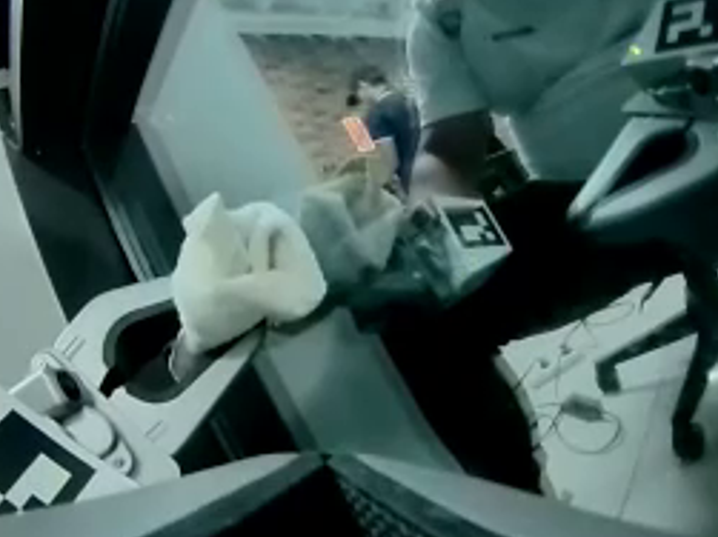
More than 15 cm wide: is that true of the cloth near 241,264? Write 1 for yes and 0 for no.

0

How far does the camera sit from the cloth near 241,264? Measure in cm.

22.3 cm.

